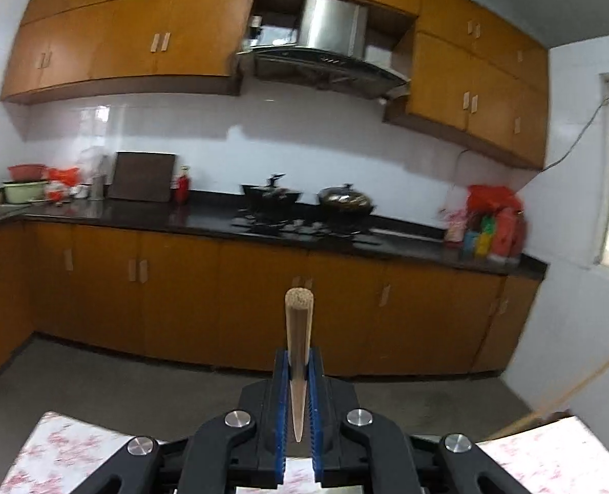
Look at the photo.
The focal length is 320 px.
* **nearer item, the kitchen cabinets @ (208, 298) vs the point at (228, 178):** the kitchen cabinets @ (208, 298)
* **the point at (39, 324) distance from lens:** 1.28 meters
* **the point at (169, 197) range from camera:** 1.72 meters
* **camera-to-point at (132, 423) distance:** 1.02 meters
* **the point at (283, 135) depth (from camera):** 1.79 meters
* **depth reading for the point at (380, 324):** 1.52 meters
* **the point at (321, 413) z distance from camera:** 0.08 meters
